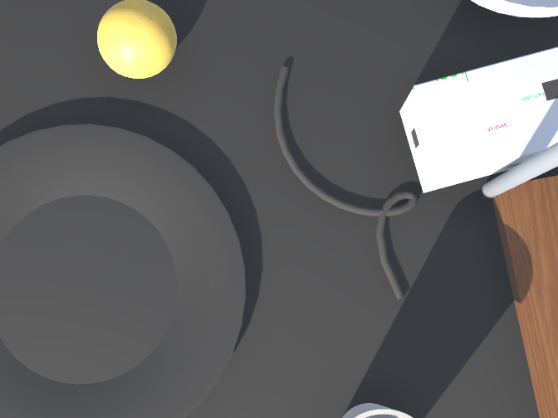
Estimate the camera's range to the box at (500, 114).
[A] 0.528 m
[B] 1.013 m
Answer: A
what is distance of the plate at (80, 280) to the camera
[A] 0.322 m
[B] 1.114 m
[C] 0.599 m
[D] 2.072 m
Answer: C
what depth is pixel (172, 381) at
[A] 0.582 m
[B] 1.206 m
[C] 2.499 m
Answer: A
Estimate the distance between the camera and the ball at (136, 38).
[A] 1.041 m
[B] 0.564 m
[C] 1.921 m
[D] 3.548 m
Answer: B
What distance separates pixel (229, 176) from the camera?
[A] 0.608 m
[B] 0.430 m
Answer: A
